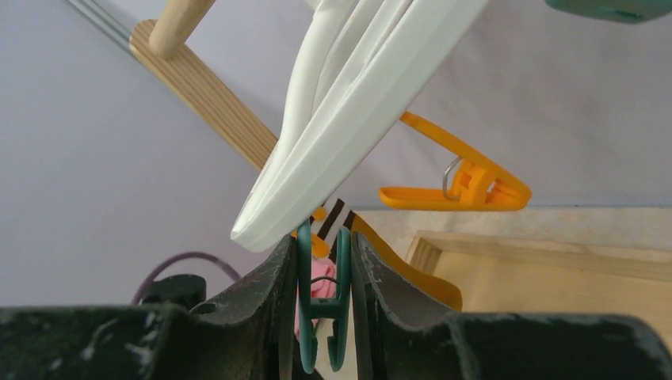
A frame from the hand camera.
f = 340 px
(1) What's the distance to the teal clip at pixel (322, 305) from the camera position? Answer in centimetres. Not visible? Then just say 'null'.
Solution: 13.0 centimeters.
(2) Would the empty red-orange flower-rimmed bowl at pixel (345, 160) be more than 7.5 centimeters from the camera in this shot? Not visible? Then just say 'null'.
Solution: null
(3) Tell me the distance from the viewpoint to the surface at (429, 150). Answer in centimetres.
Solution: 62.5 centimeters.
